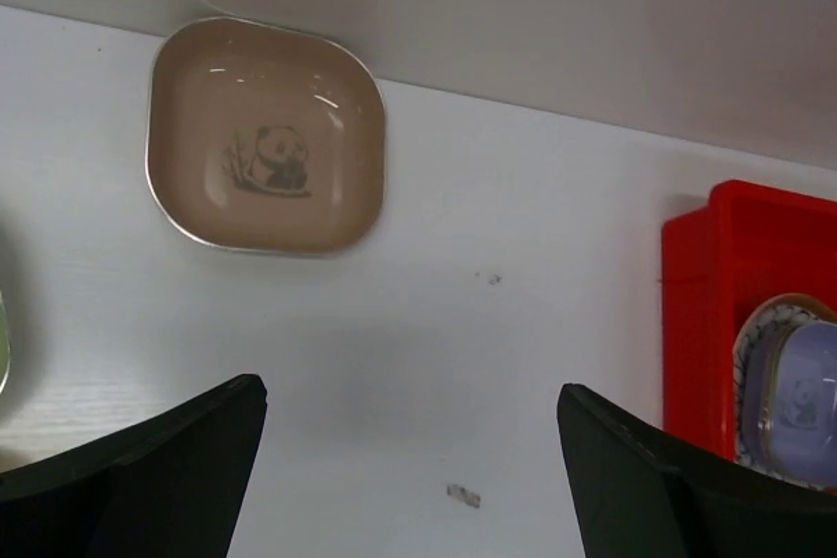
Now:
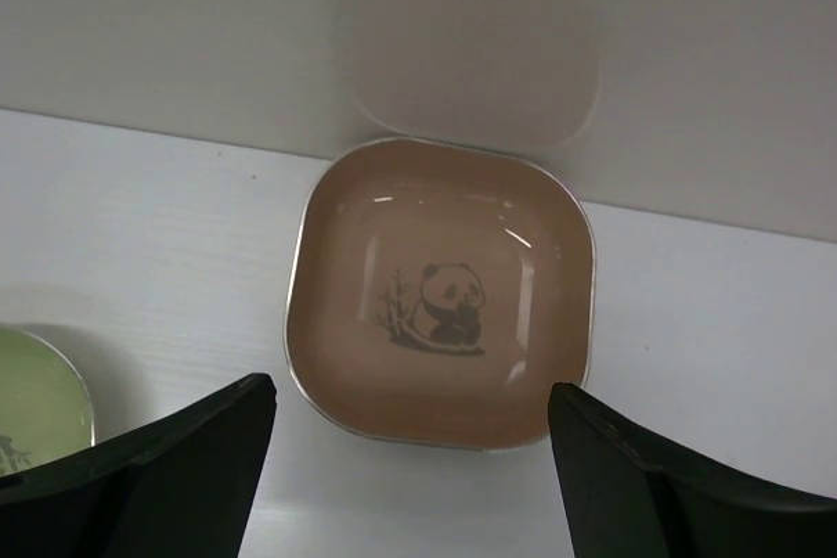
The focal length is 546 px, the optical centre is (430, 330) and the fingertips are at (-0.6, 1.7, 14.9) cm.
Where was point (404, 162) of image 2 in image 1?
[230, 39]
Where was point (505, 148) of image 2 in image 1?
[309, 28]
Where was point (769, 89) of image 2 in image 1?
out of view
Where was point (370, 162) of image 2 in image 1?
[201, 38]
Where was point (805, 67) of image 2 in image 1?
out of view
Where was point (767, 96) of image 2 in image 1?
out of view
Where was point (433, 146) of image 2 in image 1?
[253, 25]
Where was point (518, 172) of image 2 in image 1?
[322, 49]
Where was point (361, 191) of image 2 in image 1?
[197, 63]
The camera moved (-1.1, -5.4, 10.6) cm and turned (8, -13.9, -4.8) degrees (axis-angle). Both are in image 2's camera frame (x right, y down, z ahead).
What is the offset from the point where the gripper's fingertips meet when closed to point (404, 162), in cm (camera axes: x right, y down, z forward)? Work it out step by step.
Match in image 1: (230, 39)
Lens distortion: small, but there's too little parallax to triangulate reliably
Depth ≈ 26.7 cm
Right of the camera = (x - centre x) * depth / focal length = (404 - 430) * 26.7 / 546 = -1.3 cm
Down from the camera = (y - centre y) * depth / focal length = (162 - 330) * 26.7 / 546 = -8.2 cm
From the fingertips = (right, down, depth) - fingertips = (-1.3, -8.2, 26.7) - (-0.6, 1.7, 14.9) = (-0.7, -9.9, 11.8) cm
Between the fingers? no
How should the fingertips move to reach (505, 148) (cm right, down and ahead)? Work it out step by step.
Match in image 1: (309, 28)
Lens distortion: small
Corrected for the turn = (309, 28) rotated by (-8, 13.9, 4.8) degrees = (467, 123)
Parallax in x = 467 - 505 = -38 px
Pixels from centre = 467 - 430 = 37 px
Depth = (focal length * move right - pixels from centre * move ahead) / parallax = (546 * (-1.1) - 37 * 10.6) / (-38) = (-600.6 - 392.2) / (-38) = -992.8 / (-38) = 26.1 cm
Right of the camera = (x - centre x) * depth / focal length = (505 - 430) * 26.1 / 546 = 3.6 cm
Down from the camera = (y - centre y) * depth / focal length = (148 - 330) * 26.1 / 546 = -8.7 cm
From the fingertips = (right, down, depth) - fingertips = (3.6, -8.7, 26.1) - (-0.6, 1.7, 14.9) = (4.2, -10.4, 11.2) cm
Between the fingers? no
